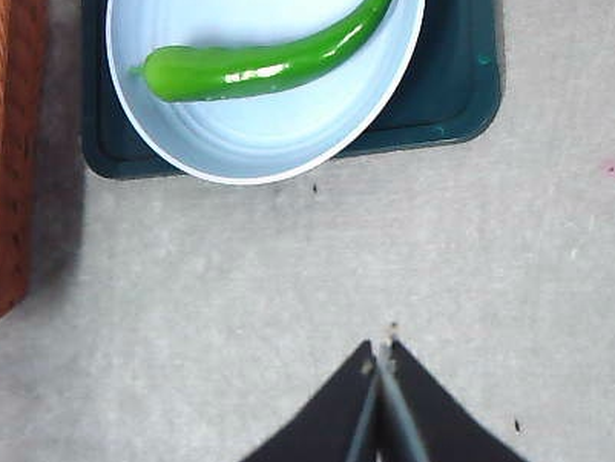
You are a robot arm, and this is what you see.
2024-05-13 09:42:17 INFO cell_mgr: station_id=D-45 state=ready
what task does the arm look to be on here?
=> Possibly picking or placing the green pepper
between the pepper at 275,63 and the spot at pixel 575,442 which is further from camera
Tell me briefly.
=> My answer is the pepper at 275,63.
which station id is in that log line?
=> D-45
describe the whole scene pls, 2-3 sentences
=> Top-down view of a grey surface with a dark teal tray at the top, partly out of frame. A pale blue round dish on the tray holds a glossy green pepper. A reddish-brown textured object runs along the left edge, and dark gripper fingers come in from the bottom.
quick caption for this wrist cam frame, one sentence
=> A long green pepper sits in a light blue round dish on a dark teal tray, with a dark gripper at the bottom of the frame.
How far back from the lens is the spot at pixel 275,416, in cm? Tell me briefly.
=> The depth is 39.4cm.
